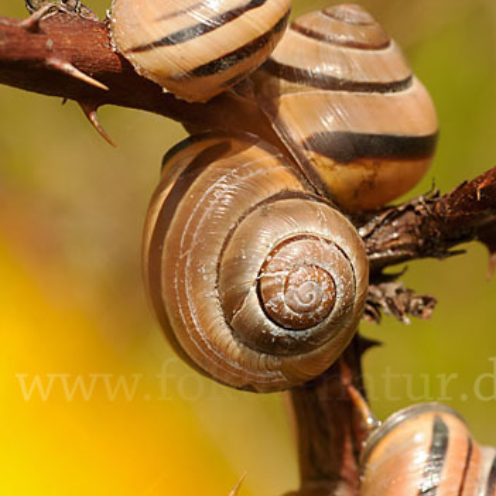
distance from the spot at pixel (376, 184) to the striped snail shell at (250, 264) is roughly 0.016 meters
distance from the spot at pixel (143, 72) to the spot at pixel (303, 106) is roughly 0.015 meters
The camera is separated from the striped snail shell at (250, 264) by 0.104 meters.
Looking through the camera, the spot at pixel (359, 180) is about 0.111 meters away.
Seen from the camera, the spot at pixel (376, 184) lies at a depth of 0.113 meters.
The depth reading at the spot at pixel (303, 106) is 0.111 meters.
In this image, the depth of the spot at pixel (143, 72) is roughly 0.103 meters.
